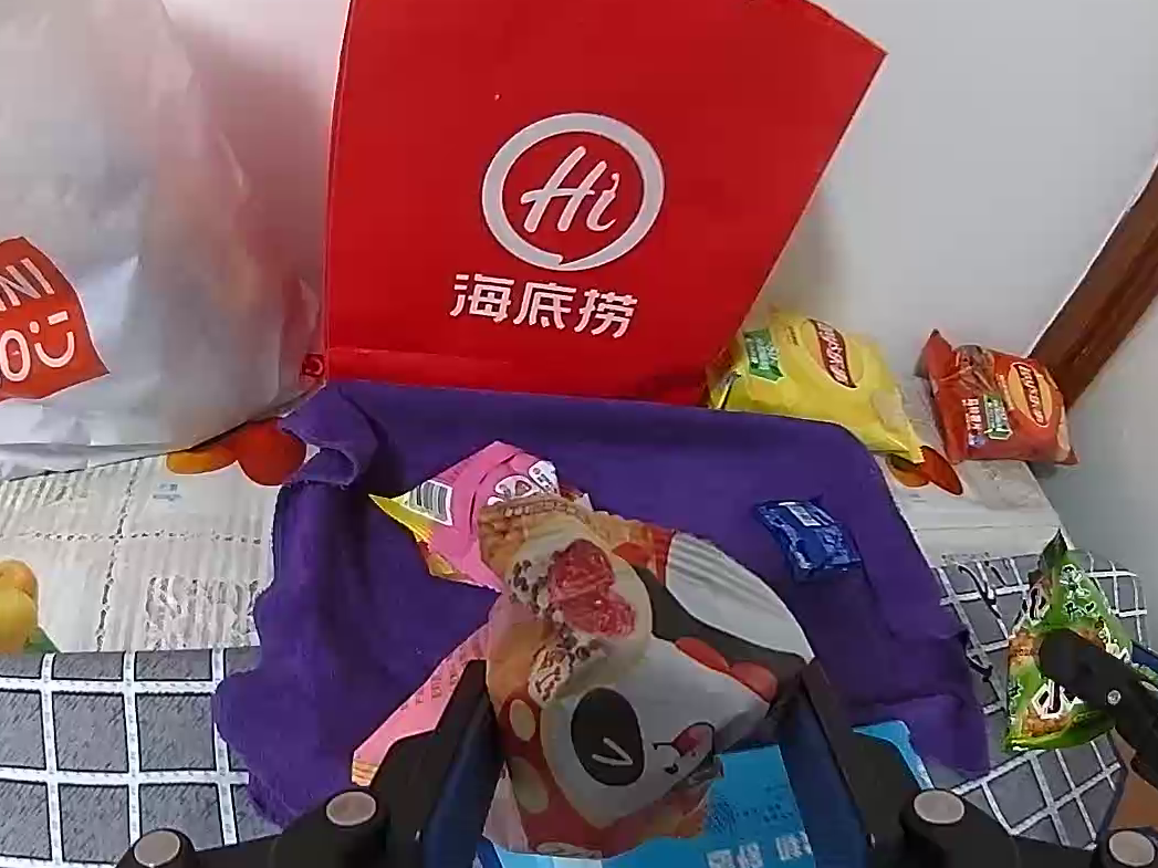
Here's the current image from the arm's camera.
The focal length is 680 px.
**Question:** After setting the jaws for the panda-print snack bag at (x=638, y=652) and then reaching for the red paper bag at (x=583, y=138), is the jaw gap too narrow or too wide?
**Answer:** too narrow

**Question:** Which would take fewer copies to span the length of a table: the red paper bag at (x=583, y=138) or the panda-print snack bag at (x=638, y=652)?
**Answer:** the red paper bag

